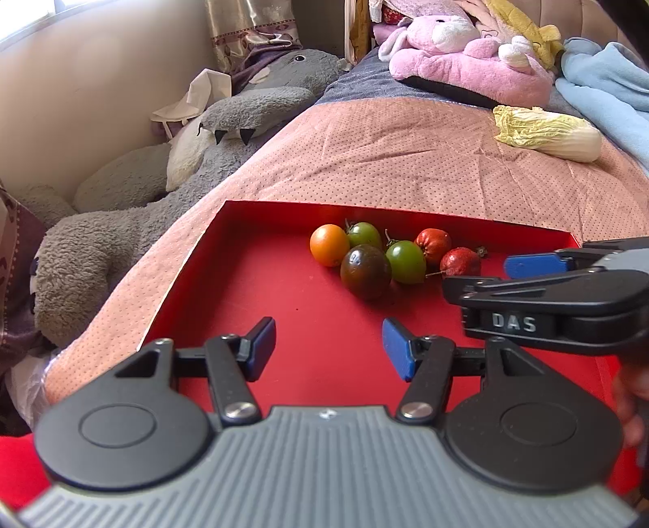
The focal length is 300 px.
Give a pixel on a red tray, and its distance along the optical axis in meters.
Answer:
(252, 309), 0.210 meters

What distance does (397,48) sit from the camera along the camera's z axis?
58.7 cm

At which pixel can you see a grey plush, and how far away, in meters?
(122, 228), 0.579 meters

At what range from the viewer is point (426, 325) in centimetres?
20.1

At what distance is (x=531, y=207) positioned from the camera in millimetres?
290

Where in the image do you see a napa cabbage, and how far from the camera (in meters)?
(548,134), 0.358 meters

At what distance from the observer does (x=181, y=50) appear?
3.243 feet

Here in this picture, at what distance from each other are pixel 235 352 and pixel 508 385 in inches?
3.48

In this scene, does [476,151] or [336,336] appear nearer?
[336,336]

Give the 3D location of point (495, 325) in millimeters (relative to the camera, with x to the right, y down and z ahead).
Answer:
(71, 32, 112)

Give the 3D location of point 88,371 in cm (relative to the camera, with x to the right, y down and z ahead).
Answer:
(-19.1, 9.7, 16.7)

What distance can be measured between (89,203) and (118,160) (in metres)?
0.194

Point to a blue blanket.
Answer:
[609,81]

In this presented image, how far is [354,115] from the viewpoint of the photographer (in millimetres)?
435

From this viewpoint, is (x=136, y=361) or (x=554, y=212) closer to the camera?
(x=136, y=361)

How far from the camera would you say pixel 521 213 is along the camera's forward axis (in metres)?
0.285

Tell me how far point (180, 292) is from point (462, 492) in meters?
0.203

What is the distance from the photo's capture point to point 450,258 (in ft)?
0.687

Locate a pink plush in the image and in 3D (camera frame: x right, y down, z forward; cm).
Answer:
(467,69), at (26.3, -34.4, 45.8)

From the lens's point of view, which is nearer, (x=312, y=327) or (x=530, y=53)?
(x=312, y=327)

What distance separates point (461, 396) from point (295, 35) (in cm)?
148.0

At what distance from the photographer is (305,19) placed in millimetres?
1173
